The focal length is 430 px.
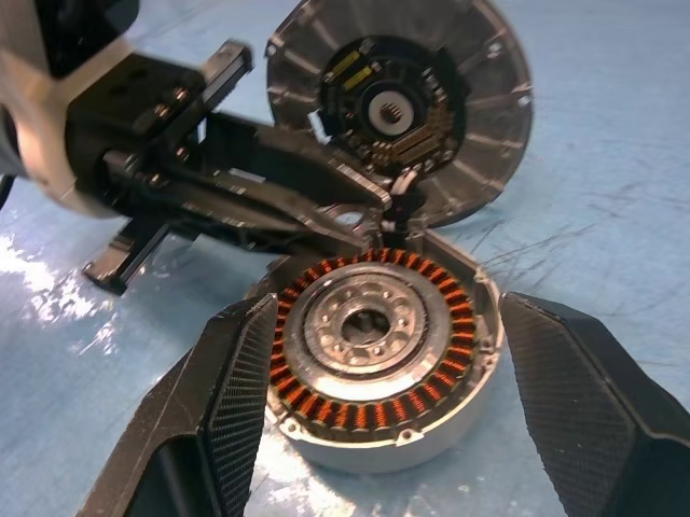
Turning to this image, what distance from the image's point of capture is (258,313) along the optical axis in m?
0.09

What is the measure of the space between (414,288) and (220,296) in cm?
10.3

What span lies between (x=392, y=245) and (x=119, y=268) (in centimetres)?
10.1

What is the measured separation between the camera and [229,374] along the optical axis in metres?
0.07

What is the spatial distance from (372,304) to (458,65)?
85 millimetres

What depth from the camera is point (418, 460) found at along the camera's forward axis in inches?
5.21

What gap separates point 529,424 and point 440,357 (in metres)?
0.05

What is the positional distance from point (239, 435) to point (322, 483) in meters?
0.09

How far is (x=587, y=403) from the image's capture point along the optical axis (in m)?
0.07

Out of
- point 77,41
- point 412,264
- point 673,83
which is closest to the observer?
point 77,41

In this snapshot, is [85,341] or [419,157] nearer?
[419,157]

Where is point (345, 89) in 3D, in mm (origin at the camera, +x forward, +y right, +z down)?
(149, 2, -60)

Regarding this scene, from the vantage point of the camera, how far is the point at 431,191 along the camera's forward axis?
162 millimetres

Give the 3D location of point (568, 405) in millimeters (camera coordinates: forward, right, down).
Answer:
(74, 40, 26)

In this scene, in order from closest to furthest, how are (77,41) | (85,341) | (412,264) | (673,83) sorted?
(77,41), (412,264), (85,341), (673,83)

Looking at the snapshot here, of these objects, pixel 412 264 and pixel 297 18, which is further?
pixel 412 264

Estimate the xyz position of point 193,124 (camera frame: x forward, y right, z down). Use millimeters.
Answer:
(148, -51, -47)

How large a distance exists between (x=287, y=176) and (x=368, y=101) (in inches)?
1.55

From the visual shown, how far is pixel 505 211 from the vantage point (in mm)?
221

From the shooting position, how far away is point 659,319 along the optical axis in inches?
6.66

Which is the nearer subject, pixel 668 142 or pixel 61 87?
pixel 61 87

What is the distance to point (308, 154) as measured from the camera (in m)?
0.15

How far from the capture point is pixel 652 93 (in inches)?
10.42
